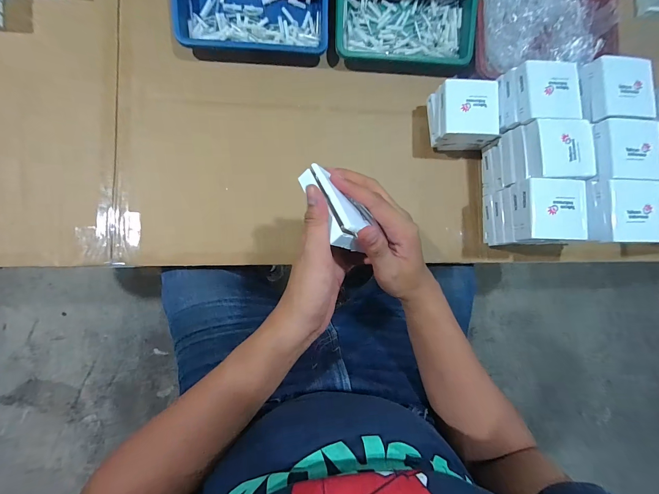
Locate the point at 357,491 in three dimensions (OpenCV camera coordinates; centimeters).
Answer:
(2.1, 18.4, 22.2)

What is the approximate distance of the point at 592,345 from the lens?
137.8cm

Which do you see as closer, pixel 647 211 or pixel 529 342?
pixel 647 211

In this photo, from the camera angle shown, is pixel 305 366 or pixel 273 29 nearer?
pixel 305 366

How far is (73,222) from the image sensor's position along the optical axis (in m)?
0.451

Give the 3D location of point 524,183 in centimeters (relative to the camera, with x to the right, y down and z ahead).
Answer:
(28.0, -9.1, 42.3)

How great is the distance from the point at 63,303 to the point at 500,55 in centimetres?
153.2

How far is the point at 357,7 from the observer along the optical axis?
0.499 metres

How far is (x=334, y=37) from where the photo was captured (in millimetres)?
486

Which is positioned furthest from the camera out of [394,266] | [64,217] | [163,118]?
[163,118]

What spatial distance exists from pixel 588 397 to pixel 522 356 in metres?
0.435

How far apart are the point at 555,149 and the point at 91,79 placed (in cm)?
70.7

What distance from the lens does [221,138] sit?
0.570m

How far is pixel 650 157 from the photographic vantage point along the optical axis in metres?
0.404

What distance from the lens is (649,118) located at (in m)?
0.404

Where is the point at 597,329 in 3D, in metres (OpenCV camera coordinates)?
(1.260, 0.388, 1.385)

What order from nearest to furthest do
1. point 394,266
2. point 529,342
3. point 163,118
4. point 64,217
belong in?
1. point 394,266
2. point 64,217
3. point 163,118
4. point 529,342

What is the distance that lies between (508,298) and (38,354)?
1.879 meters

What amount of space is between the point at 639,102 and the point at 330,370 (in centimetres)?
56.1

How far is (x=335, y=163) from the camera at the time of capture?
0.619 metres

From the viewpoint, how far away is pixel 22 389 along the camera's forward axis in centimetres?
106.3

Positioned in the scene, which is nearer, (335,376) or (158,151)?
(335,376)

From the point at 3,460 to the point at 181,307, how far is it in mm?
1369
